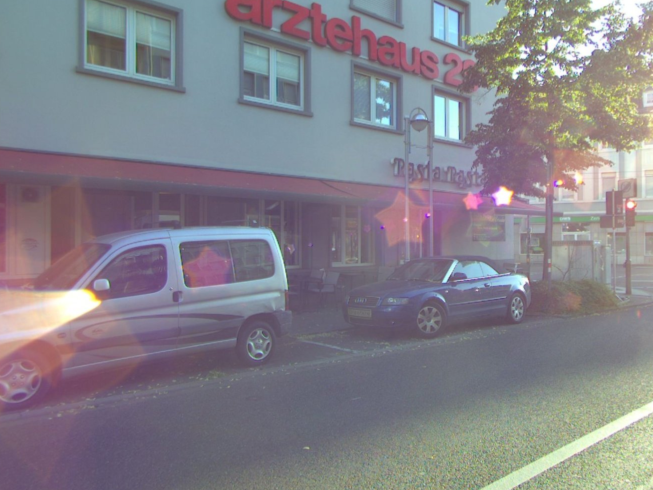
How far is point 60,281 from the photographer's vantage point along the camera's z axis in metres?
5.16

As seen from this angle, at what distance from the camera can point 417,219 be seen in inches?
741

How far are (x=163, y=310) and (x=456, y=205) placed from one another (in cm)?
946

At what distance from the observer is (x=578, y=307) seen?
37.1 feet

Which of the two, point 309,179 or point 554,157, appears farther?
point 554,157

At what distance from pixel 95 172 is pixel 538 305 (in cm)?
956

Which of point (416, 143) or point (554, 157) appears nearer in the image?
point (554, 157)

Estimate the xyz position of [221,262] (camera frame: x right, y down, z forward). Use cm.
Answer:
(-132, 21, 619)

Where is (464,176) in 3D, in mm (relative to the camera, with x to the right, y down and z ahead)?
(4618, -2197, 16356)

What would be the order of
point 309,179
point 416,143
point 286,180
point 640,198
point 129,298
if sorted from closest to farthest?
point 129,298 < point 286,180 < point 309,179 < point 416,143 < point 640,198

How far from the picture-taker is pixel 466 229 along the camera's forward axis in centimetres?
1659

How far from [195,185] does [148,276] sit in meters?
3.08

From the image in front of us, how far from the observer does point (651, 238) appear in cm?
3729

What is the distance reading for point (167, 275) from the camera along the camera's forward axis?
223 inches

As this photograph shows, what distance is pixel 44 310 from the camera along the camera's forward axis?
4.87 meters

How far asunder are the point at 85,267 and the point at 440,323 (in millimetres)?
6439

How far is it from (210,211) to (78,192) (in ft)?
8.66

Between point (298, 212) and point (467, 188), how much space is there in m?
6.91

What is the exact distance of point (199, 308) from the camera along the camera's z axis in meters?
5.89

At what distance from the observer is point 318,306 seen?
449 inches

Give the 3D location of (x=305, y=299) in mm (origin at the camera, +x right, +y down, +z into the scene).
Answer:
(-524, 1295, 12237)

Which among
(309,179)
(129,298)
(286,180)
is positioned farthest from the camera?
(309,179)

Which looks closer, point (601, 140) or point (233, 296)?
point (233, 296)
